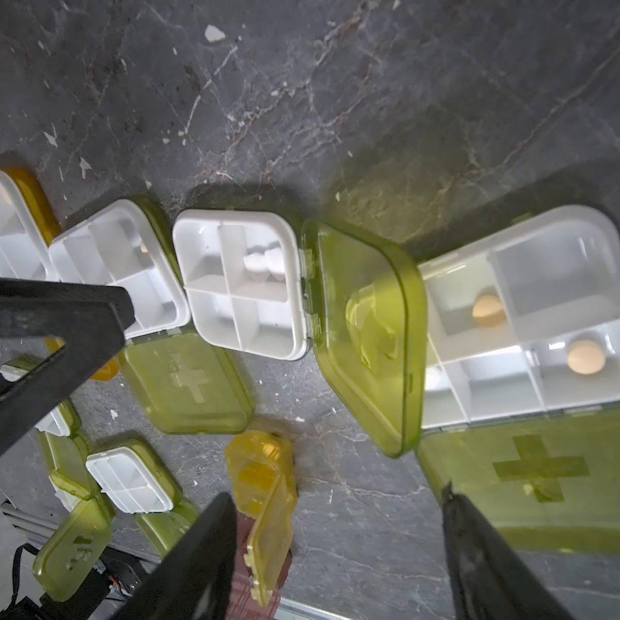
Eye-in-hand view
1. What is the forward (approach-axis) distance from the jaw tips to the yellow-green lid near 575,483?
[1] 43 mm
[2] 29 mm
1
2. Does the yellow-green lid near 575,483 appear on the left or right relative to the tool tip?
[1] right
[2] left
1
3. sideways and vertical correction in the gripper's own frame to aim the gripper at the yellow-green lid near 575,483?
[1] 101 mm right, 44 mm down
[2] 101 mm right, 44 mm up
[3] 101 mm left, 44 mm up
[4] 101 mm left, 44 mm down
1
